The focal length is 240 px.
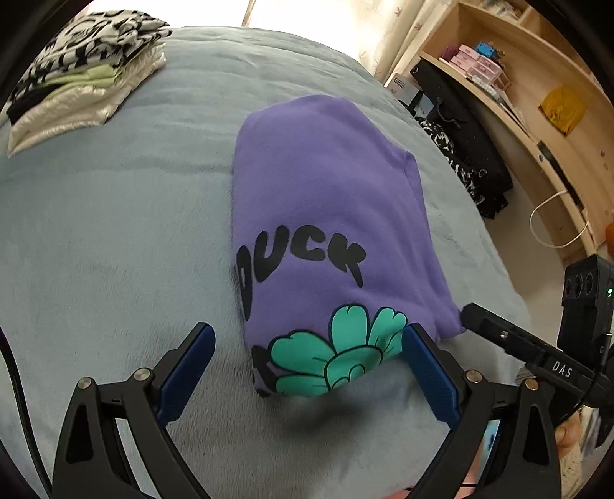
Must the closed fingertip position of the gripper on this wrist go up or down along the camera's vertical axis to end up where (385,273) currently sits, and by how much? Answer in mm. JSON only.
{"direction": "up", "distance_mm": 26}

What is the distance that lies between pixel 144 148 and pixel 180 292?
0.200 metres

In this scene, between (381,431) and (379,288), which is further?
(381,431)

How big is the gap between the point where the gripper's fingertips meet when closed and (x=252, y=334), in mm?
35

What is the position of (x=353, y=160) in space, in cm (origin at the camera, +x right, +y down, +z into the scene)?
(4.1, -8.5, 18.6)

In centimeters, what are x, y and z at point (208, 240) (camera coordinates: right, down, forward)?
(-8.7, -1.8, 20.0)

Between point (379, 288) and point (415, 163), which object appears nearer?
point (379, 288)

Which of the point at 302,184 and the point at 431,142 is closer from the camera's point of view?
the point at 302,184

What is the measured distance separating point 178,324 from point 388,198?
19.6 centimetres

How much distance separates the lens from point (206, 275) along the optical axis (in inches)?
7.27

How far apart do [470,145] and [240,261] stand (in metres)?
1.018

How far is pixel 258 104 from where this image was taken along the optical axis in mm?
344

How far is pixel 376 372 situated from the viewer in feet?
0.640

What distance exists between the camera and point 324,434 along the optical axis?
0.153m

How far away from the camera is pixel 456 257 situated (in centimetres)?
33.3

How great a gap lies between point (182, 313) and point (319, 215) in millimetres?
127

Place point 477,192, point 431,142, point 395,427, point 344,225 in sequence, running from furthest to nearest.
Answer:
point 477,192
point 431,142
point 395,427
point 344,225

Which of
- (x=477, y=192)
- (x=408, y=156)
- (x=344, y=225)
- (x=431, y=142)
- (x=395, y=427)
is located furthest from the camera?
(x=477, y=192)

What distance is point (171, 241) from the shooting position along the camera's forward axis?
185 mm

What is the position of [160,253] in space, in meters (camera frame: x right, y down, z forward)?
(-0.126, -0.006, 0.177)

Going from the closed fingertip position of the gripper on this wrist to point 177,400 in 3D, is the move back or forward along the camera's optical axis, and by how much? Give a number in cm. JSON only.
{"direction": "back", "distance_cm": 6.2}

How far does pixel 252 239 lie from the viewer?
0.507ft

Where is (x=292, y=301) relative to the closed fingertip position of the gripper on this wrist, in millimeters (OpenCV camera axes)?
(-7, -11, 2)

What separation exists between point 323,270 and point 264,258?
0.124 feet

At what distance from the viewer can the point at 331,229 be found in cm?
14.8

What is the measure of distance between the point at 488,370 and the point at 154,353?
42.2 centimetres

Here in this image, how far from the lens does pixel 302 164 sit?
16.5cm
